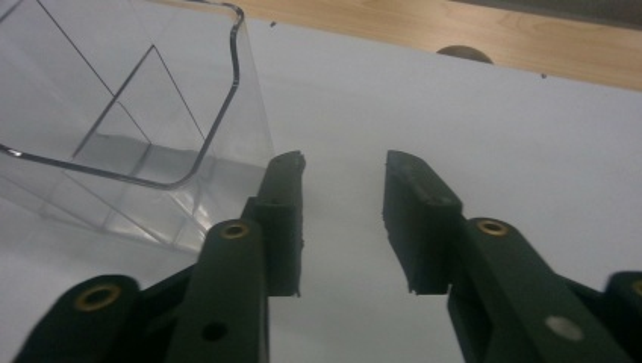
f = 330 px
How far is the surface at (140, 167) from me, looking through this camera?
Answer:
The depth is 19.8 cm.
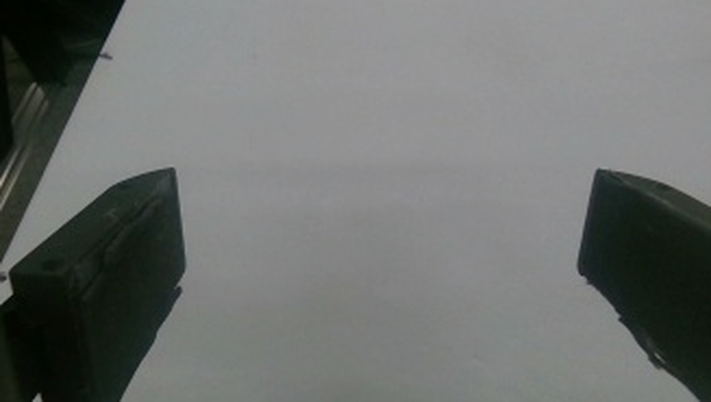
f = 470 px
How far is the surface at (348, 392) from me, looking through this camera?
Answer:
The depth is 13.7 cm.
